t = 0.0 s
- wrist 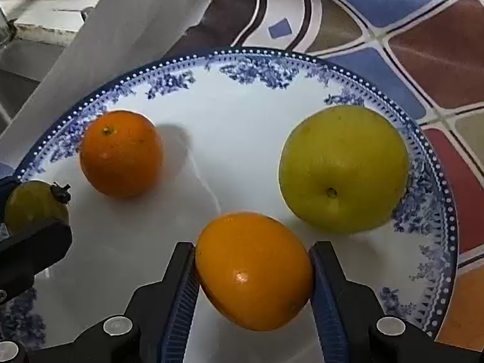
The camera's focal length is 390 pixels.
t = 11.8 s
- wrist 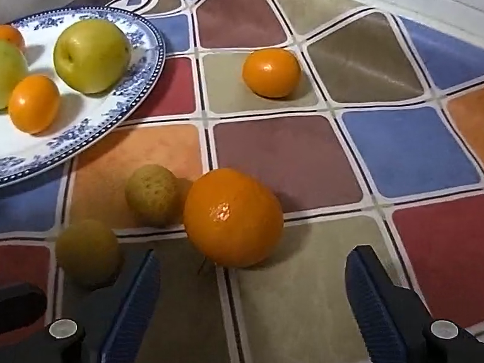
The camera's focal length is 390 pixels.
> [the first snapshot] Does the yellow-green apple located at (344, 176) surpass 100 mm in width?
no
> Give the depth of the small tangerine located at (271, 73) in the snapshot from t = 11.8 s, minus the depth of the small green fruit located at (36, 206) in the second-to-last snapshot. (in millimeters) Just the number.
96
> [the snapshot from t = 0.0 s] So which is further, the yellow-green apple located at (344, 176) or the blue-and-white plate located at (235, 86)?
blue-and-white plate
